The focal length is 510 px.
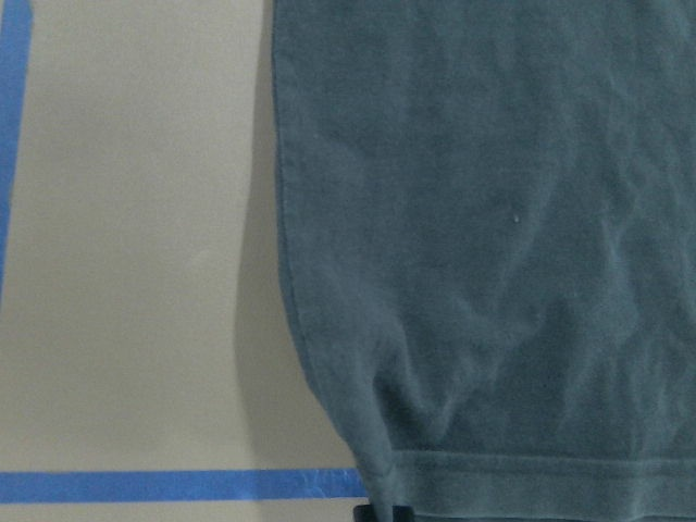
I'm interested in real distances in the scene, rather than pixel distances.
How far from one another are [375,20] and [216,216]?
98mm

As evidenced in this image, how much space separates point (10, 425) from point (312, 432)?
9.8cm

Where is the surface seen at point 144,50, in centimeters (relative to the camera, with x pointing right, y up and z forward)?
(-7.3, 7.6, 18.0)

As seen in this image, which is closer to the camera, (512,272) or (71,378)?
(71,378)

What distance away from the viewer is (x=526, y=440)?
19.6 cm

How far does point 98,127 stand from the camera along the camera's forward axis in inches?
6.88

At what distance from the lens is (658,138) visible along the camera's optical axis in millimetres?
221

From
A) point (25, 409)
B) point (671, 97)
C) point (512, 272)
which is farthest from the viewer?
point (671, 97)

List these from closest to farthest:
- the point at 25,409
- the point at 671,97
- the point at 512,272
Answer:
the point at 25,409 < the point at 512,272 < the point at 671,97

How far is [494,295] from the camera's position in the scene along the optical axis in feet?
0.652

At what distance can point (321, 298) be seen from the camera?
0.177 m

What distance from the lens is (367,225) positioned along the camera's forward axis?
0.627ft

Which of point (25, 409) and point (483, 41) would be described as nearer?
point (25, 409)

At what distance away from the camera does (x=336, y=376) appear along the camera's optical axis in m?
0.170

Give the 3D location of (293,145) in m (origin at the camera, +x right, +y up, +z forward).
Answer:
(-0.020, 0.044, 0.186)

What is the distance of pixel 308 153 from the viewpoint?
188mm

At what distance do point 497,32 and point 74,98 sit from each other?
6.48 inches

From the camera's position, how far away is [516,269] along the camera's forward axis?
0.202 meters

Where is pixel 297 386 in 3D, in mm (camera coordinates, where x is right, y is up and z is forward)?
(-18, -44, 180)

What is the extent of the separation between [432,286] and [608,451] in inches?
3.87

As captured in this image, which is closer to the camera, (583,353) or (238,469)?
(238,469)

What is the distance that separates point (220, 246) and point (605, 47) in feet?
0.603

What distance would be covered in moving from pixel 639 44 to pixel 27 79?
0.246m
